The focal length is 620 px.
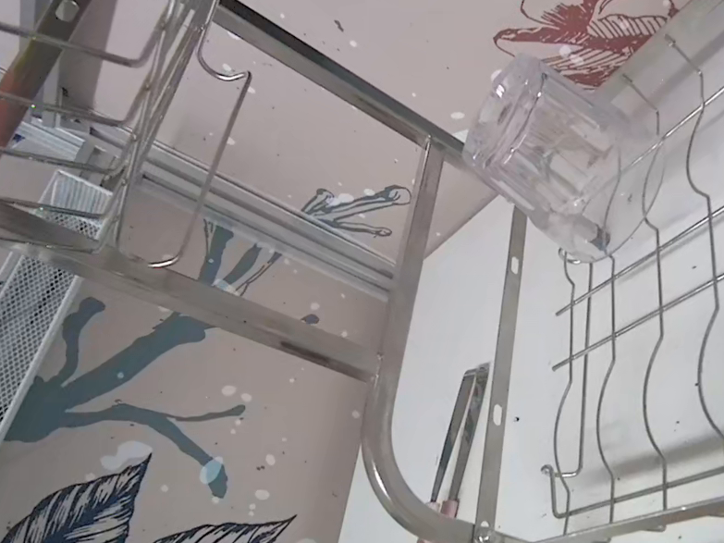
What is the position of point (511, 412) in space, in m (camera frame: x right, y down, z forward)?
(0.116, 0.103, 0.470)

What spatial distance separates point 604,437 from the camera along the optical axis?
1.171 feet

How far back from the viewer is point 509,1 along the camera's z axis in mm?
543

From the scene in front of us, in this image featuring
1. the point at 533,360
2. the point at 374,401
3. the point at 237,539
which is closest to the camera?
the point at 374,401

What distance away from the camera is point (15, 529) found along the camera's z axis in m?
0.677

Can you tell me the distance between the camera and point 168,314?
802mm

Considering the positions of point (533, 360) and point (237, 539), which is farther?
point (237, 539)

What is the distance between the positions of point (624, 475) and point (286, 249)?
611mm

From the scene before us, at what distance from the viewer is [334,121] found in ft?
2.380

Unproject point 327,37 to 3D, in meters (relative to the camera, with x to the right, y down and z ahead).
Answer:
(-0.022, -0.201, 0.642)

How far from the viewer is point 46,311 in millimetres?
720

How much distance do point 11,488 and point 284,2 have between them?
496 mm

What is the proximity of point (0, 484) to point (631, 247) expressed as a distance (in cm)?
61.8

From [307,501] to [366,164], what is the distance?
38.1 cm

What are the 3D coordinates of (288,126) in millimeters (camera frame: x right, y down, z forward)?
(-68, -143, 751)

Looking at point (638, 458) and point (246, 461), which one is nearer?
point (638, 458)

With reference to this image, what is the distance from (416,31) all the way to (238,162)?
304 millimetres

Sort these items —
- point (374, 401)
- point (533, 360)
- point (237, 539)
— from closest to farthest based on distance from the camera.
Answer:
1. point (374, 401)
2. point (533, 360)
3. point (237, 539)

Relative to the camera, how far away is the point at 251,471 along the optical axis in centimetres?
76.5

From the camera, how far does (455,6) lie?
567 mm

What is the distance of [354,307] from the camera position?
2.928 feet
